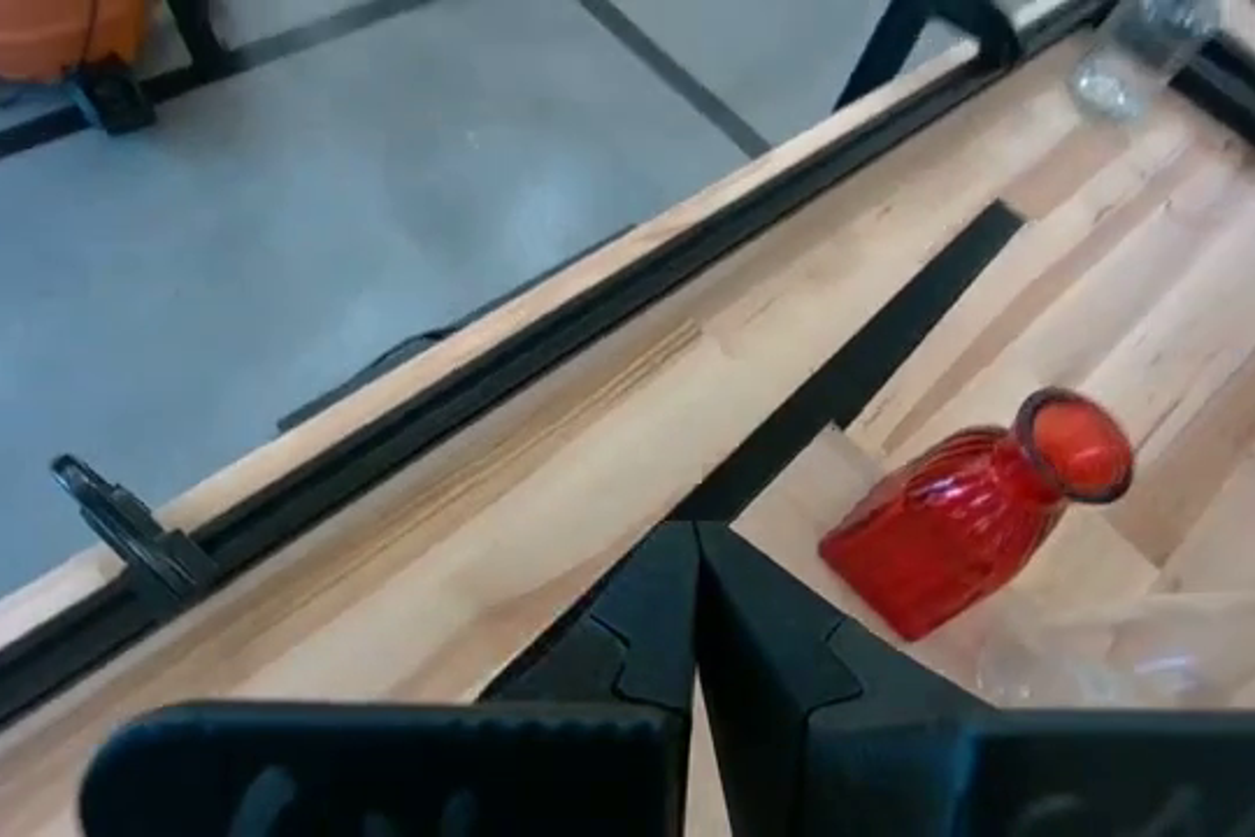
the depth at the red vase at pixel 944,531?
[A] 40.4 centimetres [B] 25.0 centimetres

B

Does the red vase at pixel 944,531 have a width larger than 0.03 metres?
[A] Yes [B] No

A

